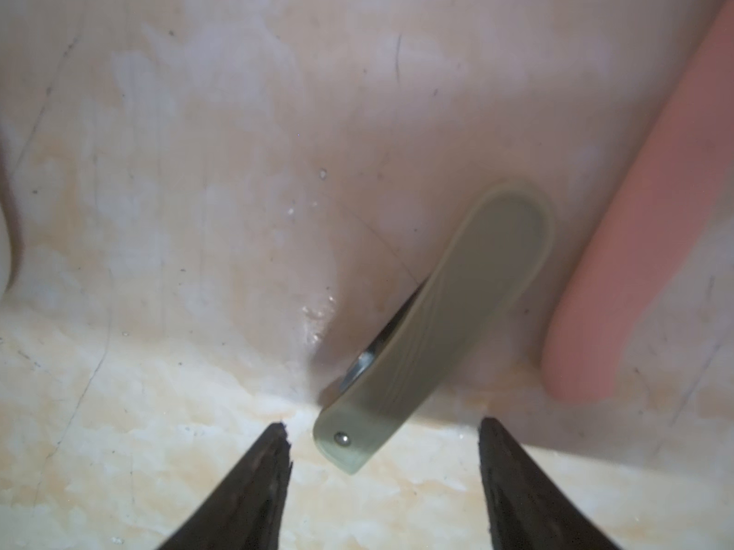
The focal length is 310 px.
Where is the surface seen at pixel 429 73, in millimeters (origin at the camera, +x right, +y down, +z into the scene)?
(15, -46, 75)

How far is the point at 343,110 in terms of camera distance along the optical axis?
0.081 metres

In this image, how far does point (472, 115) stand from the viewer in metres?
0.075

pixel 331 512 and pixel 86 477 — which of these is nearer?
pixel 331 512

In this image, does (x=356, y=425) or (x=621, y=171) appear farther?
(x=356, y=425)

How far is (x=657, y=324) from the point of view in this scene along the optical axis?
8.1 cm

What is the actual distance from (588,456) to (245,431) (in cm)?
11.9

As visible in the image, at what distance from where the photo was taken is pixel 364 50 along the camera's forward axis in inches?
2.99

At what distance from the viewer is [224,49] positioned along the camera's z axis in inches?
3.25

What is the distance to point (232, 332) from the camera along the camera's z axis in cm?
10.9

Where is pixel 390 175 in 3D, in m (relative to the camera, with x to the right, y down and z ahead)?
(0.007, -0.025, 0.083)

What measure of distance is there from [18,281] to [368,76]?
0.477 feet

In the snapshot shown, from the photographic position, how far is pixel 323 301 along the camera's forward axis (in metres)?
0.099

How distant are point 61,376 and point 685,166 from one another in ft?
0.707

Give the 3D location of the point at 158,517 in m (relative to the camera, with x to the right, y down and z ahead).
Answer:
(-0.096, 0.104, 0.148)

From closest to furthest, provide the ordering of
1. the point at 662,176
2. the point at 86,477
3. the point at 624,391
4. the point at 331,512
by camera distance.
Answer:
the point at 662,176 < the point at 624,391 < the point at 331,512 < the point at 86,477

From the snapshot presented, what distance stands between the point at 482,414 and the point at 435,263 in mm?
50

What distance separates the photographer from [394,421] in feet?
0.337

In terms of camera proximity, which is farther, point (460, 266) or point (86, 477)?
point (86, 477)

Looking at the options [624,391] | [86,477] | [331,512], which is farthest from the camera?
[86,477]

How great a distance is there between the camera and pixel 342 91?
8.0 centimetres

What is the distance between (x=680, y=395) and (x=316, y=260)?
0.110 m

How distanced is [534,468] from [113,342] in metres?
0.146
